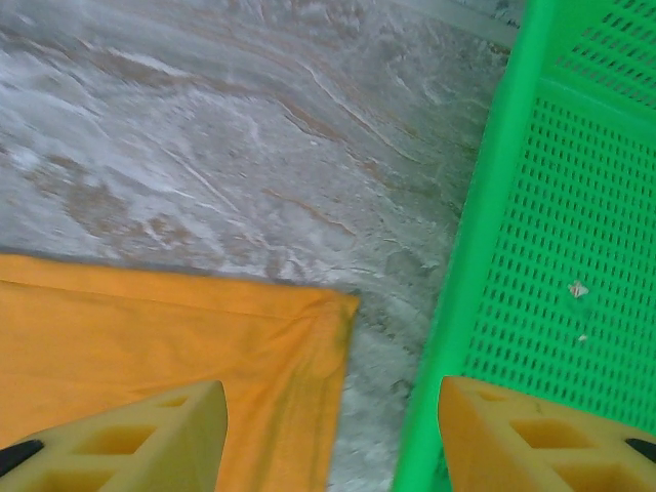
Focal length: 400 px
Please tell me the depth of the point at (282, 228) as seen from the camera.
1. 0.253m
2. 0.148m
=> 1
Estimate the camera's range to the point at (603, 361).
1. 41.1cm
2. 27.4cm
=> 2
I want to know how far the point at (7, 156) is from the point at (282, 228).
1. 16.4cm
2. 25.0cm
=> 1
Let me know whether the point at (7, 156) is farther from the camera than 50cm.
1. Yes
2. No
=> 2
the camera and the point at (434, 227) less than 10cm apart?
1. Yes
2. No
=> 2
